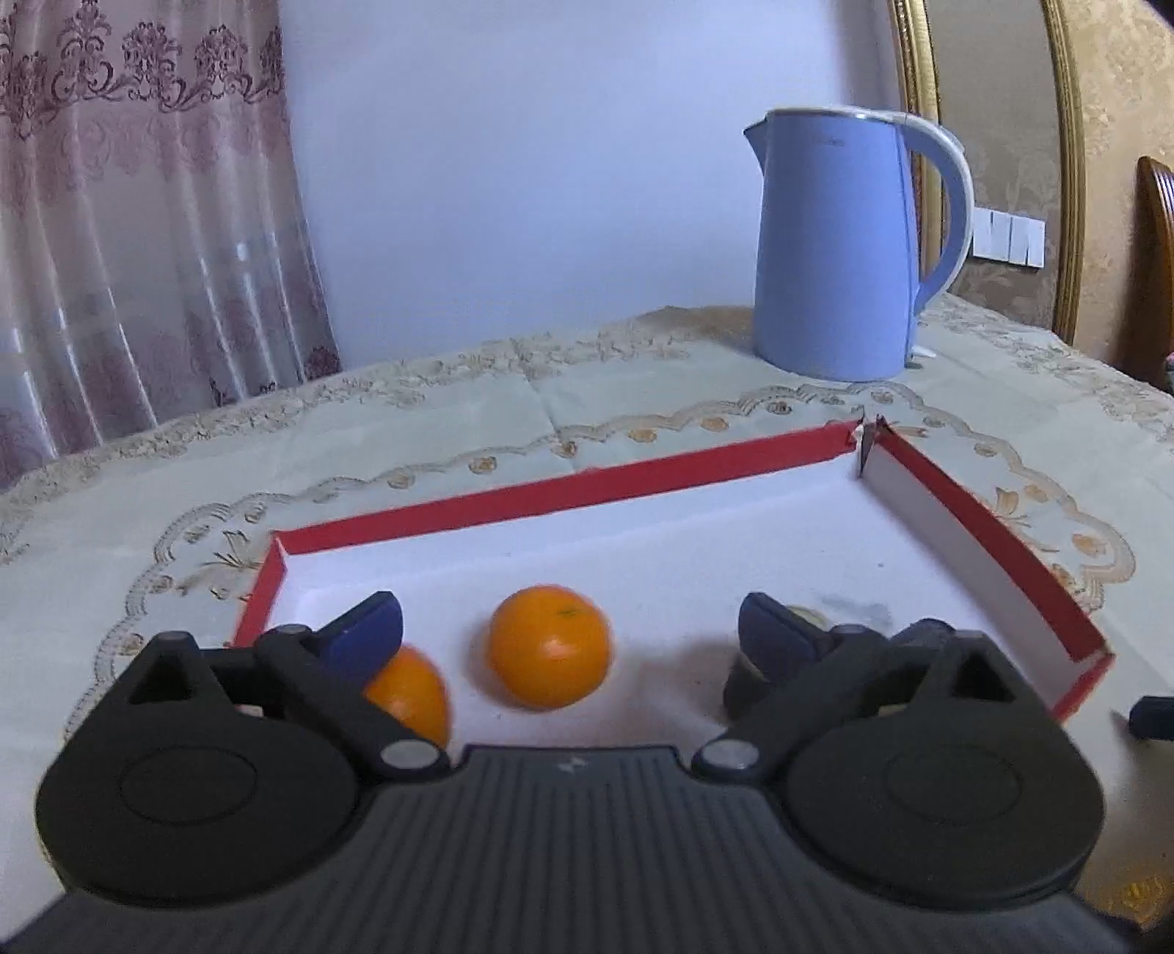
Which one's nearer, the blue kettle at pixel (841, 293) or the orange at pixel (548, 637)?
The orange
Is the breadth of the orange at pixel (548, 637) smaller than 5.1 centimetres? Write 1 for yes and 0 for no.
1
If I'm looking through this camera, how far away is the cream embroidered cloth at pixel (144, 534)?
Approx. 30.6 centimetres
